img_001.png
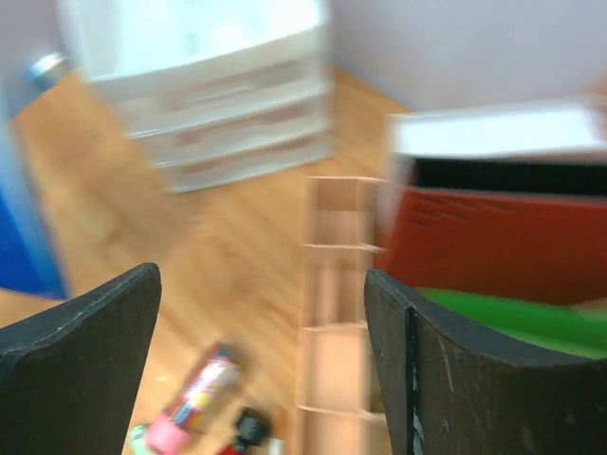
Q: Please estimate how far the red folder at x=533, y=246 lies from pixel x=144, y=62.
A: 35.4 centimetres
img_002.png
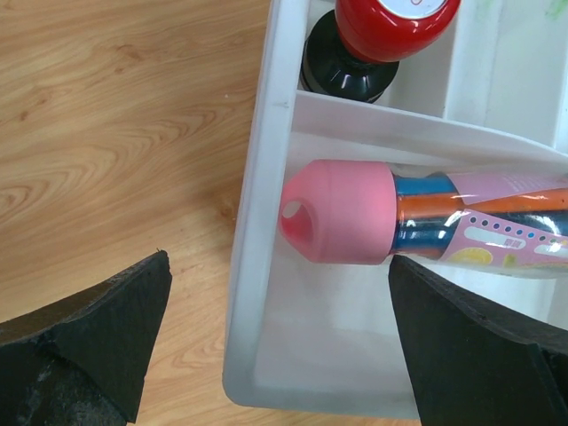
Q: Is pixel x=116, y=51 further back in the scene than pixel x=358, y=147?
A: Yes
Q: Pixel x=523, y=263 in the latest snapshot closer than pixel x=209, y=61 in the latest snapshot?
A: Yes
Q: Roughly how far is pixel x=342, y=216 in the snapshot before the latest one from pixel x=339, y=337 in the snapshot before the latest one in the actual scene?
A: 15.7 centimetres
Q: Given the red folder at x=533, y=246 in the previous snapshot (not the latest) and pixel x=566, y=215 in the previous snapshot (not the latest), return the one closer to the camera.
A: Pixel x=566, y=215 in the previous snapshot (not the latest)
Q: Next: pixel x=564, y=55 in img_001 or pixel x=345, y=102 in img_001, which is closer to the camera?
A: Pixel x=564, y=55 in img_001
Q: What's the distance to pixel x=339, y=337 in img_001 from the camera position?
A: 47.4 centimetres
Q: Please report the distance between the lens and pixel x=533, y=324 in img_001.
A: 17.3 centimetres
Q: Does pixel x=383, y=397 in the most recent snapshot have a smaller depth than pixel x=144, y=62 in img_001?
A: Yes
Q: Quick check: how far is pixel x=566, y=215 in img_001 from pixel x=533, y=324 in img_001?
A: 6.3 centimetres
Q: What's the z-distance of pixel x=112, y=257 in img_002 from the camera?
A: 36.2 centimetres
